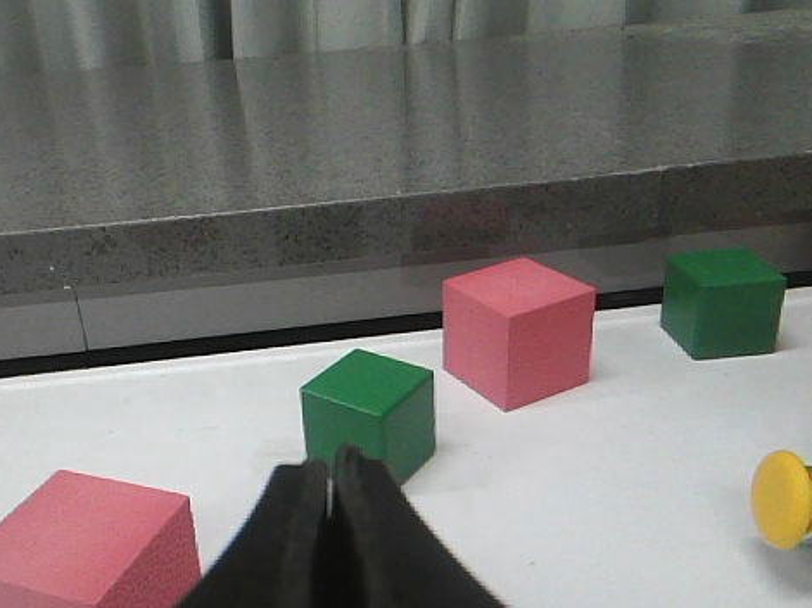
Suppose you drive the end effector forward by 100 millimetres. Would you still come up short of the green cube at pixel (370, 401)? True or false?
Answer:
True.
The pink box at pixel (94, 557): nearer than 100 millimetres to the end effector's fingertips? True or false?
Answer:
False.
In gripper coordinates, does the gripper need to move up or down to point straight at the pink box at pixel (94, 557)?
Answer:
Down.
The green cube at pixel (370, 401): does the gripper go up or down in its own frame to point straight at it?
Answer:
Down.
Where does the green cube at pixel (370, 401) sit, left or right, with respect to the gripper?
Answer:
Right.
